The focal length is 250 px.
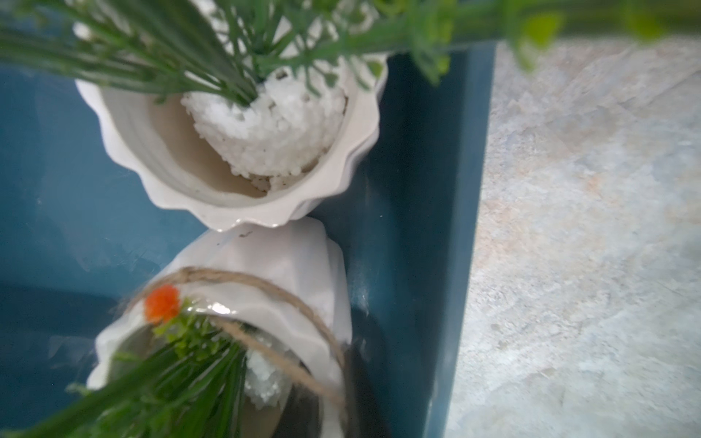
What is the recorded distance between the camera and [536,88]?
119 mm

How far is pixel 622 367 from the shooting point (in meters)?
0.145

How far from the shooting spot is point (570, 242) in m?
0.132

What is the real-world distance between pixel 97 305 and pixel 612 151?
0.304 metres

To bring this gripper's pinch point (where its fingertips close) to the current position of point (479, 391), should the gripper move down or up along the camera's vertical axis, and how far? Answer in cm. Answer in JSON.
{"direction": "down", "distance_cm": 5.1}

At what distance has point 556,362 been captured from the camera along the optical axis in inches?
5.85

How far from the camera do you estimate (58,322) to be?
0.527ft

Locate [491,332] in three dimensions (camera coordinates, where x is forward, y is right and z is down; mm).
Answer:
(147, 93, 63)

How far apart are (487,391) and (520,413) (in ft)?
0.085

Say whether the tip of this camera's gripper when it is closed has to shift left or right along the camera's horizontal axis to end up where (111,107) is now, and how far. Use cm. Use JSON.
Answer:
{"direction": "left", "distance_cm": 7.1}

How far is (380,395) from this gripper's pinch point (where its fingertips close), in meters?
0.043

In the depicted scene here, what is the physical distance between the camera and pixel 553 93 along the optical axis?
0.390ft

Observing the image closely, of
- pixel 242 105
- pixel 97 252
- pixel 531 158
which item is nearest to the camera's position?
pixel 242 105

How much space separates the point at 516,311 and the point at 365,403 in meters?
0.125

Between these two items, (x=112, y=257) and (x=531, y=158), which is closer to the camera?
(x=531, y=158)

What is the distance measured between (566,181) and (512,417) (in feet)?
0.461

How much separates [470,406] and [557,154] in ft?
0.492

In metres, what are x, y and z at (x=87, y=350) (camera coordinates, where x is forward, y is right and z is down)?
(0.165, -0.167, 0.082)

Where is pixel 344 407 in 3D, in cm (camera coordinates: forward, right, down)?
(7.3, 0.2, 5.2)

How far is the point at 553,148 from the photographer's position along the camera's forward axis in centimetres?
12.4

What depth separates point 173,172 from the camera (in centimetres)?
8.9

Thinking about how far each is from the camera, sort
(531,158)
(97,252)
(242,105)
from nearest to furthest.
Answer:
(242,105)
(531,158)
(97,252)

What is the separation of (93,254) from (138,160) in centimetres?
11.9

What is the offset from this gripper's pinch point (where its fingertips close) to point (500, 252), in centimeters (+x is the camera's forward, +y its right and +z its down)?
(4.2, 9.0, -3.4)

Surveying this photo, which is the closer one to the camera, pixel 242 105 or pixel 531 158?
pixel 242 105

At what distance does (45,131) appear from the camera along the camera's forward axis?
0.435 ft

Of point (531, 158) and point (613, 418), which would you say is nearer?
point (531, 158)
